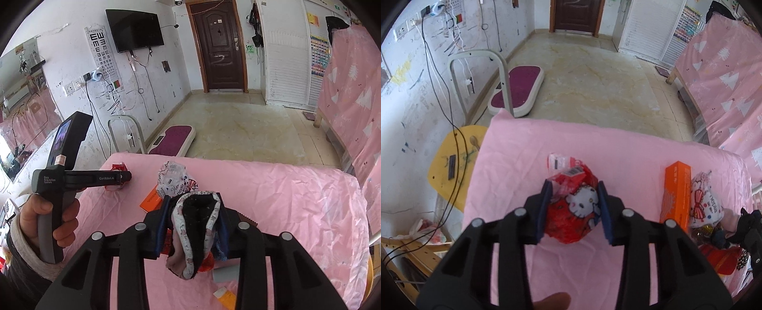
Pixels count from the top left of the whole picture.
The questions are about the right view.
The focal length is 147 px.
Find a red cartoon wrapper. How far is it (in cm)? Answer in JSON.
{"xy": [574, 212], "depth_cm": 9.2}
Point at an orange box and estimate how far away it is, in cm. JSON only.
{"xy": [676, 195], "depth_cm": 11.1}
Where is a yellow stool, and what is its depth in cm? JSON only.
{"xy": [452, 162], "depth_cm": 43.1}
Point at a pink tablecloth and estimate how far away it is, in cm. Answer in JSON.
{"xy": [619, 152], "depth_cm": 14.7}
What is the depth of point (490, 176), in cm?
12.3
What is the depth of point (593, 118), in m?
1.137
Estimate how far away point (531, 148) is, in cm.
14.1
